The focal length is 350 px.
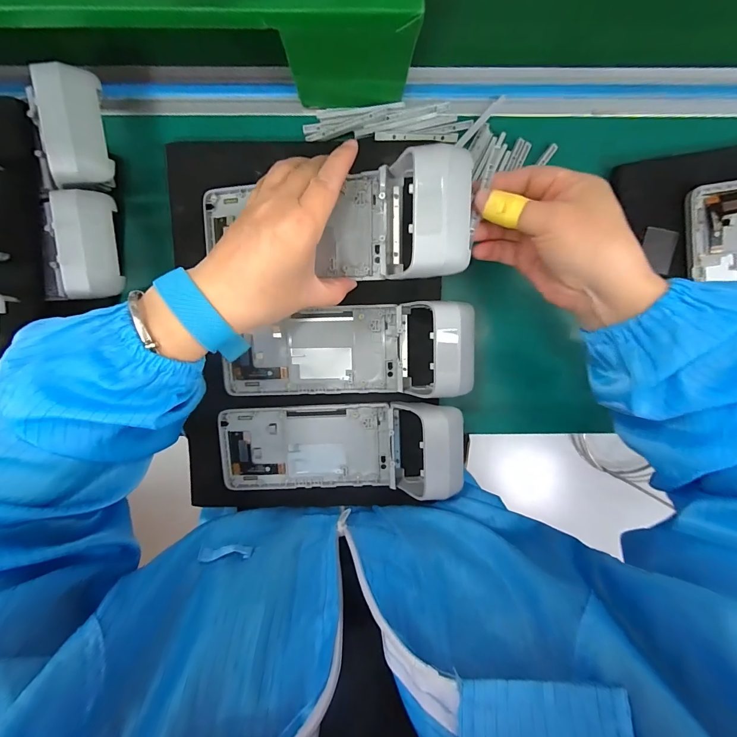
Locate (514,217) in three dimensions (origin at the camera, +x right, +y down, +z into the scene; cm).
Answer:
(9.9, -10.2, 23.7)

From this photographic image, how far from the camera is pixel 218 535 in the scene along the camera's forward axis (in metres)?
0.274

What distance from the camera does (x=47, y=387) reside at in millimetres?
179

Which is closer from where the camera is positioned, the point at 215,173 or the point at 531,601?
the point at 531,601

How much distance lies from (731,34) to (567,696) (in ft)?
3.384

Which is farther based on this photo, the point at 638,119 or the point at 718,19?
the point at 718,19

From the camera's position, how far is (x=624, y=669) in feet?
0.517

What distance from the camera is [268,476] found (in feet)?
1.121

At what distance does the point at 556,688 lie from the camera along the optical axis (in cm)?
15.3

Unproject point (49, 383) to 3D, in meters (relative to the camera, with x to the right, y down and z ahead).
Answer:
(-0.164, 0.008, 0.179)

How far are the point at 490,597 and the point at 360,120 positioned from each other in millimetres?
372

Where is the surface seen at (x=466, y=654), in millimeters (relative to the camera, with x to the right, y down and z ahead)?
(51, 148, 180)

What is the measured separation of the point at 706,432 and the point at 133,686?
33.9 centimetres

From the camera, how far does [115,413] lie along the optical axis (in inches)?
7.47

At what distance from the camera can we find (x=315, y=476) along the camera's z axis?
340 millimetres

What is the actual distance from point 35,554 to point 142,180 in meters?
0.310

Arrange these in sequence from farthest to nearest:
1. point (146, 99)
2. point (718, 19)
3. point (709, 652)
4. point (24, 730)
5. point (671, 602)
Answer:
point (718, 19)
point (146, 99)
point (671, 602)
point (709, 652)
point (24, 730)

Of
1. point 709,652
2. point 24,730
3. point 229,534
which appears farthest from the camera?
point 229,534

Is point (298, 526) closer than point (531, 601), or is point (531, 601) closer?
point (531, 601)

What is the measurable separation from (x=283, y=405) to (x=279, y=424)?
0.019 metres

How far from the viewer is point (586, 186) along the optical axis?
22.7 centimetres

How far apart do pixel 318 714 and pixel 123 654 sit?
0.336 feet

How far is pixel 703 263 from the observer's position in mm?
315
